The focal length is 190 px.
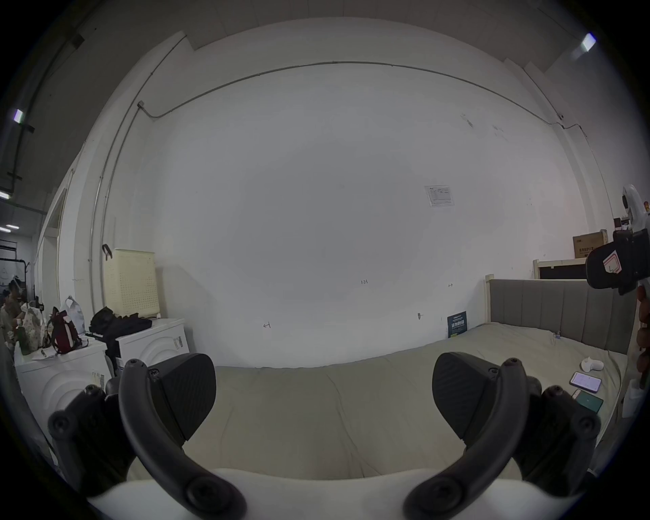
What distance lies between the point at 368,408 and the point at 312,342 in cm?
59.6

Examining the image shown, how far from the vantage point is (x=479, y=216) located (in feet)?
3.84

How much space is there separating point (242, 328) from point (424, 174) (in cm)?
166.0

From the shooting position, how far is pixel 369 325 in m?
1.13

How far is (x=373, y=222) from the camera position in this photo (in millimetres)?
1178

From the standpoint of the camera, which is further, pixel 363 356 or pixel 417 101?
pixel 417 101

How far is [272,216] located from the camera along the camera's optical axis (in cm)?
119.1

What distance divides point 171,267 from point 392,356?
5.529 feet

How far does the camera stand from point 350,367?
96.5cm

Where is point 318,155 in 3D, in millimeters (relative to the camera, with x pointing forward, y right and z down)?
(1219, -48, -736)

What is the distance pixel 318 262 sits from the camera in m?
1.16

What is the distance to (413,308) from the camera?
1.13 metres

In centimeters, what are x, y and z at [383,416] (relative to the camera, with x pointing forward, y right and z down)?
(51.4, 20.5, 54.9)

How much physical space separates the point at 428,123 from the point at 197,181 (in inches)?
78.82

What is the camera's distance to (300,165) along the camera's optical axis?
1.22 m

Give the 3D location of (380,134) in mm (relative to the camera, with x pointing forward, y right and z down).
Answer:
(1230, 423, -961)

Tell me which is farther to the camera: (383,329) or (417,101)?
(417,101)

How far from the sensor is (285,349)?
112.2 cm

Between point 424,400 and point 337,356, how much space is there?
0.65m

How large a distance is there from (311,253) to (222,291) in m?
0.66
